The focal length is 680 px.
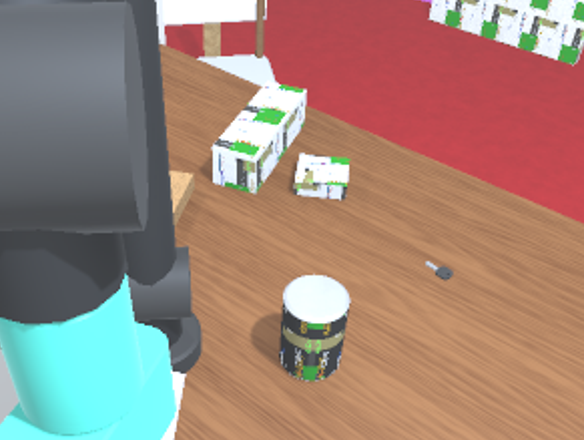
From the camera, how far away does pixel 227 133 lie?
106.9 cm

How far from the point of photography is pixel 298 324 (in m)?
0.736

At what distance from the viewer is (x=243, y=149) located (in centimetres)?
103.7

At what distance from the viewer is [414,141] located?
2890 mm

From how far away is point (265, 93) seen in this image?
1.170 meters

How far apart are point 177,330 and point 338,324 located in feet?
0.614

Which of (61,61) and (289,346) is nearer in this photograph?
(61,61)

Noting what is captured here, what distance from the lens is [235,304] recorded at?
34.77 inches

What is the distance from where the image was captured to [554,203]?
260.7 centimetres

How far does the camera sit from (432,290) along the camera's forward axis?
925mm

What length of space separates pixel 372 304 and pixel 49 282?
687 millimetres

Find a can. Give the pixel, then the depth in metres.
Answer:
[314, 326], 0.729 metres

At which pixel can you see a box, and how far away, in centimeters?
(259, 137), 106.4 centimeters

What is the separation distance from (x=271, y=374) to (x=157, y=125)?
341 millimetres

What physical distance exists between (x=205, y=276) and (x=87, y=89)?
0.726 metres

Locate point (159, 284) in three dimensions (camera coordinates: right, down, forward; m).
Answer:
(-0.142, 0.068, 0.708)

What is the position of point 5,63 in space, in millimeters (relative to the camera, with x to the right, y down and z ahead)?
(-88, -48, 205)
